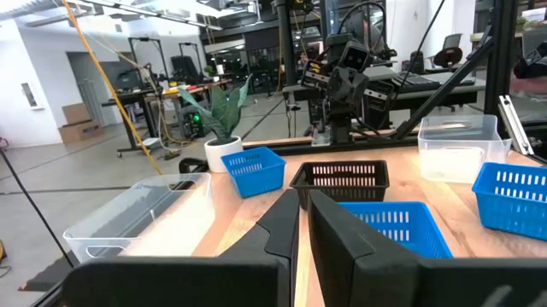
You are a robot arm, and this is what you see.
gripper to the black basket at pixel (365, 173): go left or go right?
right
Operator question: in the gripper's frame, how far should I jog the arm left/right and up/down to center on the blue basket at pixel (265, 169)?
0.032 meters to the left, then 0.152 meters down
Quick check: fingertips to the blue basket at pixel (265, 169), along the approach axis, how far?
0.401 meters
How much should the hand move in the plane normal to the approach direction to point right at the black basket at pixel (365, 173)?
0.154 meters to the right, then 0.149 meters down
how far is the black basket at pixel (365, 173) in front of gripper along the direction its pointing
0.373 meters
